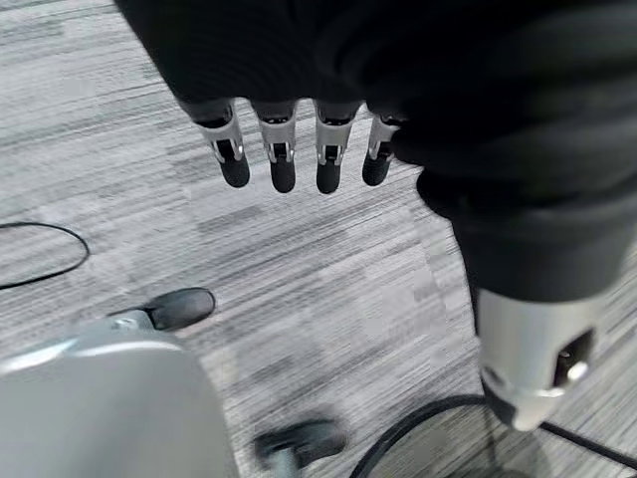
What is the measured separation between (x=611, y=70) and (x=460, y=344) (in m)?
0.801

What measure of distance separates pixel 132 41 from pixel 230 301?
1.688 feet

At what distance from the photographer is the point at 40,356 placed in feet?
0.662

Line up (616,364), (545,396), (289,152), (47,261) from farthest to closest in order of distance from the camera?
(616,364), (47,261), (289,152), (545,396)

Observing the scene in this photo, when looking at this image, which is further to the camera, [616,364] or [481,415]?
[616,364]

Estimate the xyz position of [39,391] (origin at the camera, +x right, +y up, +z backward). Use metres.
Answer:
(-0.180, -0.085, -0.195)

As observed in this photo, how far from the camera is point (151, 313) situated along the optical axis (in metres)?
0.539

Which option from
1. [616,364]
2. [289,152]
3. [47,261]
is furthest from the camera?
[616,364]

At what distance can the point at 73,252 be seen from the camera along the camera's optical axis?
1.752 feet

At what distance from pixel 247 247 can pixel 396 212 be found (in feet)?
1.106

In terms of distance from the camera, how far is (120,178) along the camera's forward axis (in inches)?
21.99

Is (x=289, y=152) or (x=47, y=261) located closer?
(x=289, y=152)

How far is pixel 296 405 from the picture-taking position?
0.623 metres

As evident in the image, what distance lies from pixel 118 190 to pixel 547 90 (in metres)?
0.660

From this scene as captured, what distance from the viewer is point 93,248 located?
543 mm

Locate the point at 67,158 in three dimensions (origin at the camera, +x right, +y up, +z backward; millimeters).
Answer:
(-447, 171, -540)

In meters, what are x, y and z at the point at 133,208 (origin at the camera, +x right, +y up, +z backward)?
(-0.343, 0.088, -0.561)

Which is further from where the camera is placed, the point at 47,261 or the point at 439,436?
the point at 439,436

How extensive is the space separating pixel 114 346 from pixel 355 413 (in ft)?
1.825

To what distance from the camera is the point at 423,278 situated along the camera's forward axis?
2.356 ft

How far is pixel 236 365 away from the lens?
23.36 inches

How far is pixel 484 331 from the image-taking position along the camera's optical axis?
8.1cm
